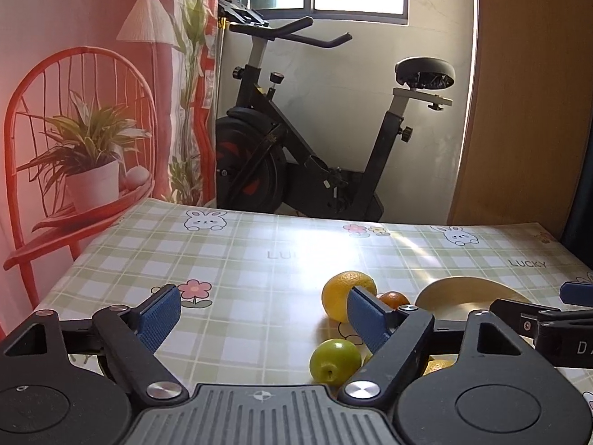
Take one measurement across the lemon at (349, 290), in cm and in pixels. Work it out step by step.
True span ~ 5.6 cm
Endpoints: (325, 312), (366, 275)
Span in the image = sqrt((366 - 325)**2 + (312 - 275)**2) = 55 px
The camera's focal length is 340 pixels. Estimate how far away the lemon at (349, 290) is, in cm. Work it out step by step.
Depth = focal length * true span / span in the image = 340 * 5.6 / 55 = 34.6 cm
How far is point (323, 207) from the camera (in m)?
1.207
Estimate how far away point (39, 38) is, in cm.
41.6
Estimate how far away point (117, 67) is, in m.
0.603
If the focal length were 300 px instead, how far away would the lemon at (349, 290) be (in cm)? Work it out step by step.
Depth = focal length * true span / span in the image = 300 * 5.6 / 55 = 30.5 cm
